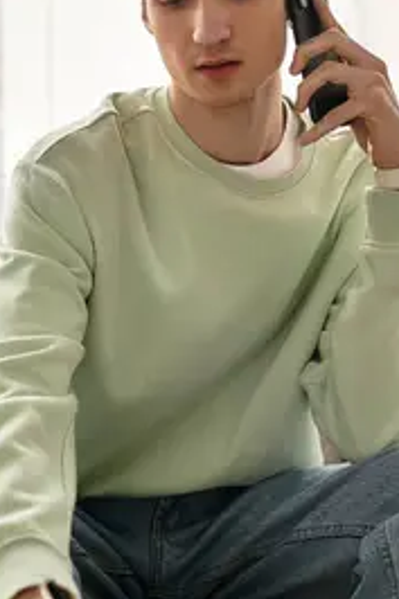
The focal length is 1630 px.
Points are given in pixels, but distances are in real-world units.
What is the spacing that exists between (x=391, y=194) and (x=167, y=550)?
0.42 metres

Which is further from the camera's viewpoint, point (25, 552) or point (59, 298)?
point (59, 298)

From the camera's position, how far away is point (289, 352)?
171 centimetres

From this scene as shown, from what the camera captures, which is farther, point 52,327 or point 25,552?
point 52,327

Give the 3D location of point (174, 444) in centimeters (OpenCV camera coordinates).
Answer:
(-3, 15, 166)

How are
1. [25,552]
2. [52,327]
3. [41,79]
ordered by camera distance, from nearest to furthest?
1. [25,552]
2. [52,327]
3. [41,79]

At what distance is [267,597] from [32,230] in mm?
435

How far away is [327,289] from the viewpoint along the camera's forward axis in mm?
1743

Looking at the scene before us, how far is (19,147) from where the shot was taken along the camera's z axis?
2.65 metres

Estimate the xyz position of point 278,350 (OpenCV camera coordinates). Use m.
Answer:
(0.08, 0.05, 1.72)

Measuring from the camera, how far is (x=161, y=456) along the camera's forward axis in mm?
1659

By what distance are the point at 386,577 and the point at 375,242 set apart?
1.17ft

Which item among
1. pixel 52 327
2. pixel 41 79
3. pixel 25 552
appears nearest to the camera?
pixel 25 552

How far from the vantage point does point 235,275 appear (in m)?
1.68

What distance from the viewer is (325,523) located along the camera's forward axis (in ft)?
5.19

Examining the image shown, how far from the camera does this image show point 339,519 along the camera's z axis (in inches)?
62.0

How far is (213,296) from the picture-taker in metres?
1.66

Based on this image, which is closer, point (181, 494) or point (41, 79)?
point (181, 494)

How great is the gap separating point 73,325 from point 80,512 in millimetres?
232

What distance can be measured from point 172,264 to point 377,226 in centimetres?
21

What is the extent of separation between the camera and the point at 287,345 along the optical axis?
1.71m

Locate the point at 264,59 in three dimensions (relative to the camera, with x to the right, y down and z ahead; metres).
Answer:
(0.07, -0.25, 1.69)

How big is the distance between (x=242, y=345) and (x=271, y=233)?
0.12 metres
